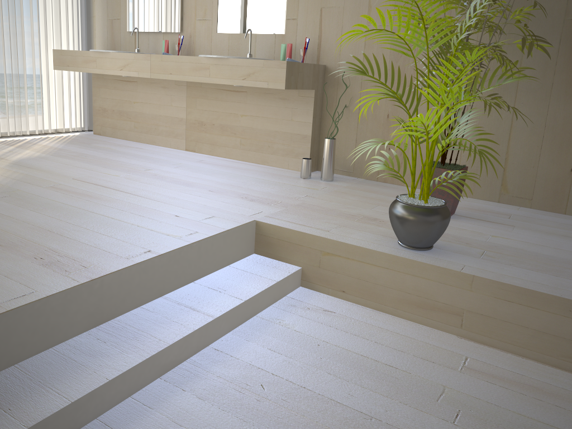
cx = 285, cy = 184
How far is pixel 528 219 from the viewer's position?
2717 mm

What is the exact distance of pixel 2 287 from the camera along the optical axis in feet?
5.00

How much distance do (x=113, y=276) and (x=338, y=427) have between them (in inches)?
34.5

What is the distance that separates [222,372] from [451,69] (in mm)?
1337

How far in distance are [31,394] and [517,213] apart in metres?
2.56

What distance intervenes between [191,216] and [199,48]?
7.20ft

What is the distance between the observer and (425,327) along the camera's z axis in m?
2.00

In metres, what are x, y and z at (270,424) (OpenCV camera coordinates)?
(-0.04, 0.67, 1.39)

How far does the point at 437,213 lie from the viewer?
201 centimetres

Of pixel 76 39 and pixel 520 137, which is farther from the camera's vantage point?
pixel 76 39

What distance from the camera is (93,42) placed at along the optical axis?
481 centimetres

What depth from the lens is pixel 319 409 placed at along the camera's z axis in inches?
57.7

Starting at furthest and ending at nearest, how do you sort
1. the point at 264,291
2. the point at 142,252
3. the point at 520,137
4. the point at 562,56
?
the point at 520,137 > the point at 562,56 > the point at 264,291 > the point at 142,252

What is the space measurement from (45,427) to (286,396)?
26.2 inches

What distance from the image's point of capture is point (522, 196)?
2.99m

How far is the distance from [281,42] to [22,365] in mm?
2869

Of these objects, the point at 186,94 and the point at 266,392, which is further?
the point at 186,94

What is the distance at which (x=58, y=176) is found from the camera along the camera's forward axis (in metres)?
3.00

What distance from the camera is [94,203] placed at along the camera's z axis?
2.49m

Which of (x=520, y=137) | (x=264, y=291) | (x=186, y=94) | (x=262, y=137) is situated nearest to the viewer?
(x=264, y=291)

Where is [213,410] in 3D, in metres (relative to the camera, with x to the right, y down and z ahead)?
(-0.21, 0.65, 1.43)

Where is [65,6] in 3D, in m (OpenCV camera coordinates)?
(-1.97, -1.59, 4.42)

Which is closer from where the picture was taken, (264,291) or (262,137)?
(264,291)
